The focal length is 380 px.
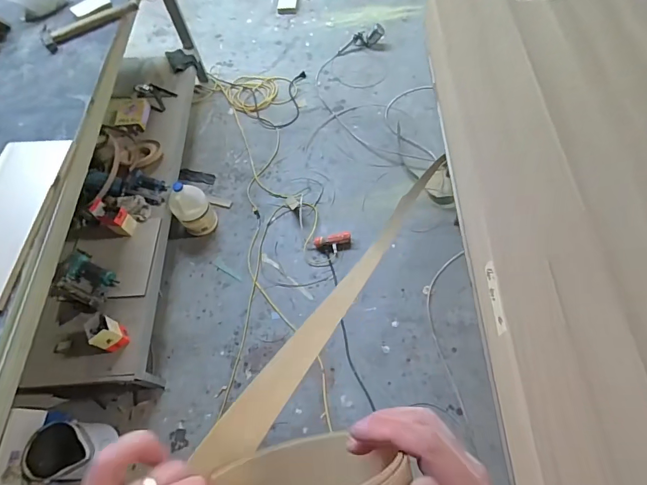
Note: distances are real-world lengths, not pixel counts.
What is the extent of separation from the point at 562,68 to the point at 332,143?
1066 millimetres

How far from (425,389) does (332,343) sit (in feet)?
1.247

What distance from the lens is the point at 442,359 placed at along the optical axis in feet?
4.686

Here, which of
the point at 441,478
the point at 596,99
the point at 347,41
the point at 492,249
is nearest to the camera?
the point at 441,478

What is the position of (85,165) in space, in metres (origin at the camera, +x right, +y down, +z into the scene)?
(-0.690, -0.223, 1.126)

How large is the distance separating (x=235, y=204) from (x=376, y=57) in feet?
3.902

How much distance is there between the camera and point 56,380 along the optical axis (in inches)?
51.79

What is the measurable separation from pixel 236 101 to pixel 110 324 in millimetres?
1392

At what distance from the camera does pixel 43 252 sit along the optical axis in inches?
37.81

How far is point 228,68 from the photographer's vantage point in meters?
2.256

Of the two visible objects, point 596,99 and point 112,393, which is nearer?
point 596,99

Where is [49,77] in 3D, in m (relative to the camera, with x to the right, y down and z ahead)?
(-0.860, -0.517, 1.224)

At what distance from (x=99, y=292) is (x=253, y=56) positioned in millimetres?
1629

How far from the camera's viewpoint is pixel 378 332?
4.927ft

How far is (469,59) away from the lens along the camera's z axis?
46.00 inches

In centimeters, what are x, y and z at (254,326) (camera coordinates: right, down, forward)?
(-27.9, 33.9, 154.8)

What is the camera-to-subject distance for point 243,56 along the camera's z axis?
7.539ft

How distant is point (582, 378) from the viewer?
732 mm

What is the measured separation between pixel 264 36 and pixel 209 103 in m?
0.620

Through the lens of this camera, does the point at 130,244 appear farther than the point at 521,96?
Yes

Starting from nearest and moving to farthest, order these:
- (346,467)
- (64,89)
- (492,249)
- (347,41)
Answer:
(346,467) → (492,249) → (64,89) → (347,41)

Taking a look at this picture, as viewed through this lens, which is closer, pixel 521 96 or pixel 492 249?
pixel 492 249

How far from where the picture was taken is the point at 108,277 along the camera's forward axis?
1391mm
